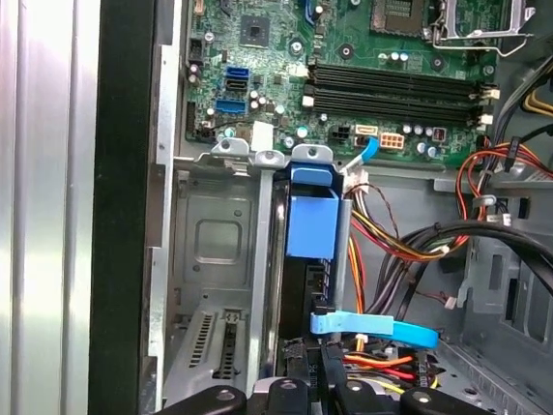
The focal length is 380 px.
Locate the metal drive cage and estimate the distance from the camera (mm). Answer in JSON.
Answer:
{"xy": [218, 247], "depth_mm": 324}

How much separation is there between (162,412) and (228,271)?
9.00 inches

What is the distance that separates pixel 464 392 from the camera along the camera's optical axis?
242 millimetres

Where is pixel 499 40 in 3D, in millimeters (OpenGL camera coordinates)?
(176, 132, -299)

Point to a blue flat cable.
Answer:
(371, 325)

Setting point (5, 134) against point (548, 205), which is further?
point (5, 134)

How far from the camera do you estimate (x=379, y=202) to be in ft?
1.075

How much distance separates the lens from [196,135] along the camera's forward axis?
0.998 feet

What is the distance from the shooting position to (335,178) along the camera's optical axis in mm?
170

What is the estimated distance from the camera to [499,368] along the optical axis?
28.4 cm

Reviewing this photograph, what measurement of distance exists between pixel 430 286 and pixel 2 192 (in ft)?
1.227

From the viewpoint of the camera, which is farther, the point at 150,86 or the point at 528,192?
the point at 528,192

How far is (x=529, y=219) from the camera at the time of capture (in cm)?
26.6

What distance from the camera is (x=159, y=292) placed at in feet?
0.505

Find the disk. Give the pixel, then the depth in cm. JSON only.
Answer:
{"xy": [303, 294], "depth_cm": 17.3}

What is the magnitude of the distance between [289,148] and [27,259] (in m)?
0.236

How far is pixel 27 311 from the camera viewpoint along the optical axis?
1.050ft

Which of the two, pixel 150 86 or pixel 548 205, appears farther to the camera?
pixel 548 205

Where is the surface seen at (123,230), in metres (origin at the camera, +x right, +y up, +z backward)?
(-0.058, -0.009, -0.145)

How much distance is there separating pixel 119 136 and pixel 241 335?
6.80 inches
